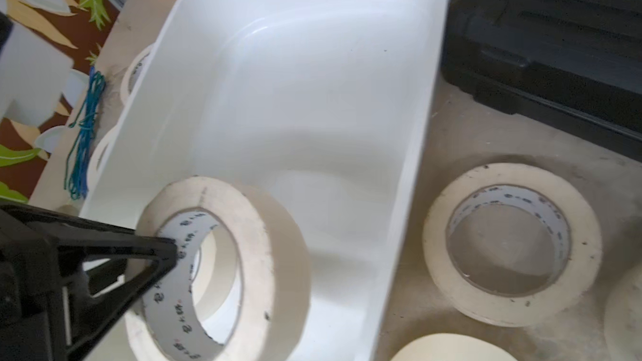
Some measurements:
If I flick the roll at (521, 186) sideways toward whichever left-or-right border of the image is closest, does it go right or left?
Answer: right
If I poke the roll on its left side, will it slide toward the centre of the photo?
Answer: no
